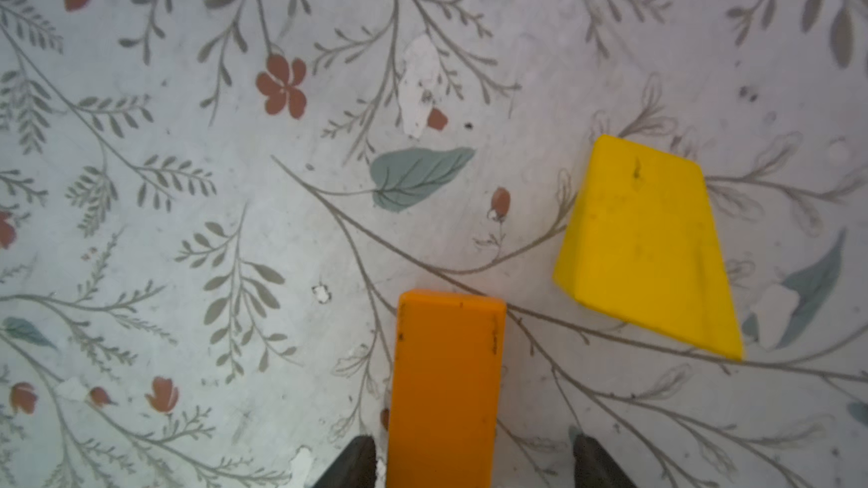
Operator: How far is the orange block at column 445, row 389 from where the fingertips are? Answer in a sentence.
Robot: The distance separating the orange block at column 445, row 389 from the fingertips is 0.9 in.
